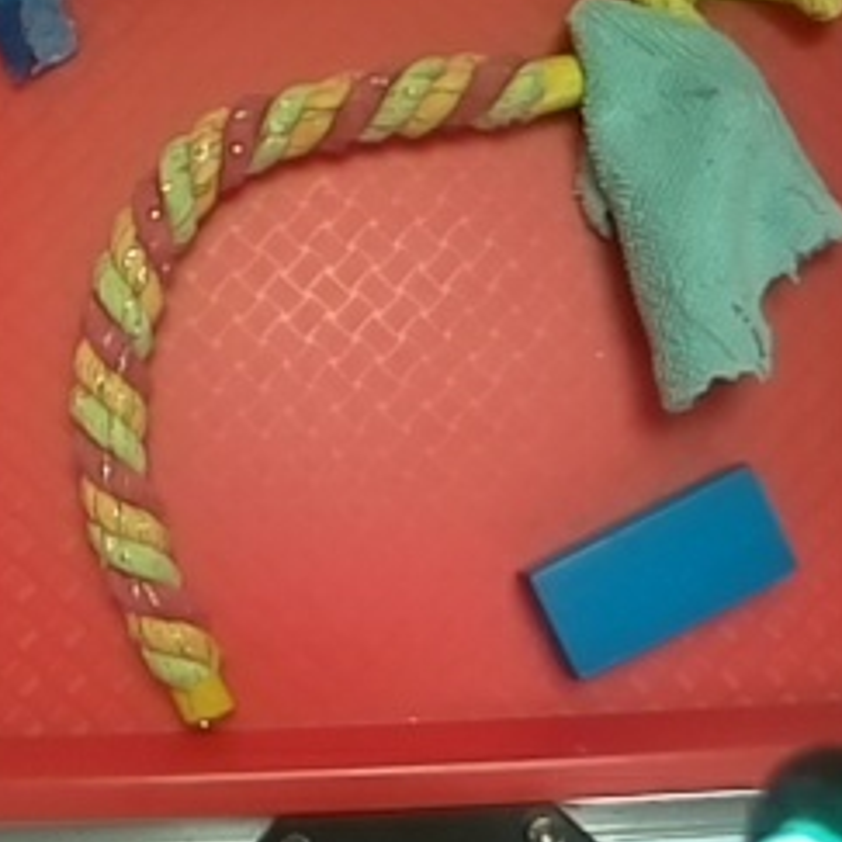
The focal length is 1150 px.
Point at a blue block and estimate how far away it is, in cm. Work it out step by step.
Location: (667, 566)
Opposite edges: (549, 629), (779, 514)
Apparent size = sqrt((779 - 549)^2 + (629 - 514)^2) = 257 px
Real size: about 6.3 cm
Depth = focal length * real size / apparent size = 1150 * 6.3 / 257 = 28.2 cm
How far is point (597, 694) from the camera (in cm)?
28.7
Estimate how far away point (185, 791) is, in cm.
27.1
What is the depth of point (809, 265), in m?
0.295
